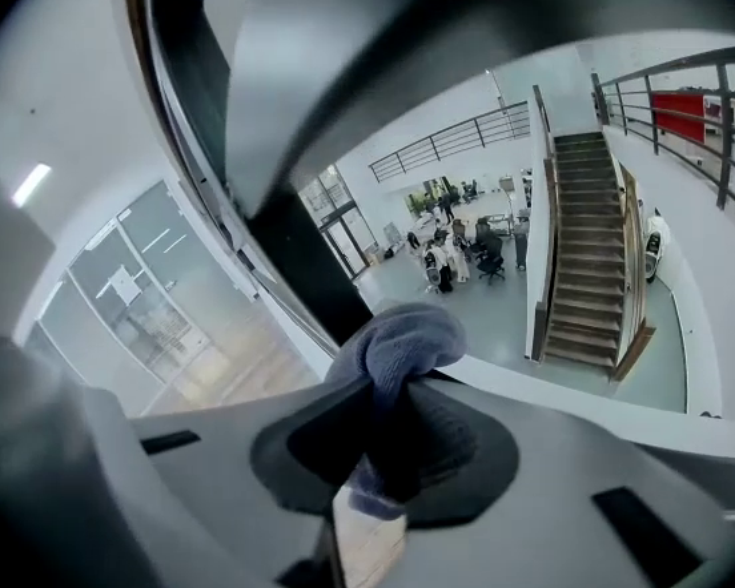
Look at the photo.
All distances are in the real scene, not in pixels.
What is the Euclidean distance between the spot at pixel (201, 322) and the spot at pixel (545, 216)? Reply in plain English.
5.52 metres
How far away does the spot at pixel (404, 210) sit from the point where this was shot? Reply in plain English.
It's roughly 9.14 metres from the lens.
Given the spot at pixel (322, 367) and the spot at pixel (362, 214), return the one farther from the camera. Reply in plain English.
Probably the spot at pixel (362, 214).
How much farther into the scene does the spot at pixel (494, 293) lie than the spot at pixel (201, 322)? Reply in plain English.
Close to 1.53 metres.
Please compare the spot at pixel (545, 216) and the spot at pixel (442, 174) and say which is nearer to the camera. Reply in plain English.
Should be the spot at pixel (545, 216).
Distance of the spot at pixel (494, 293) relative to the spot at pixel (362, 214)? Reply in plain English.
Looks like 6.04 metres.
